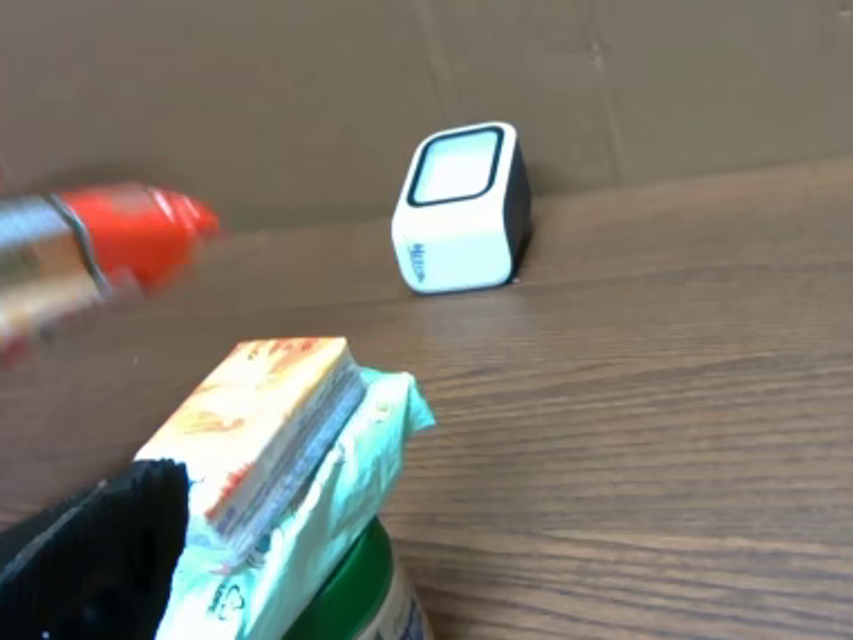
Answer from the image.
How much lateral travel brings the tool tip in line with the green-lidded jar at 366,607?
Left: 5.5 centimeters.
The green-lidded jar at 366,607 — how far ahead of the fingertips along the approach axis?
8.9 centimeters.
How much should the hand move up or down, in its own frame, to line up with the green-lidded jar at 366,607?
Down: 13.5 centimeters.
